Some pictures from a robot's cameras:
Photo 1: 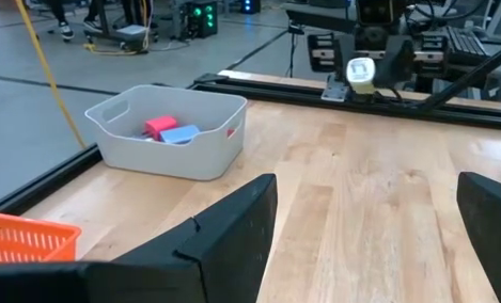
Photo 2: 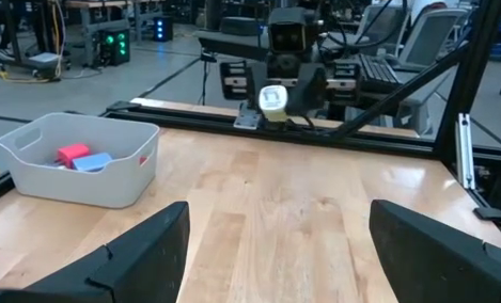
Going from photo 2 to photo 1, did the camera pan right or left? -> left
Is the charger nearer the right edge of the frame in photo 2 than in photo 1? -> no
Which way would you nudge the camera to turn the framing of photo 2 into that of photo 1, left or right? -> left
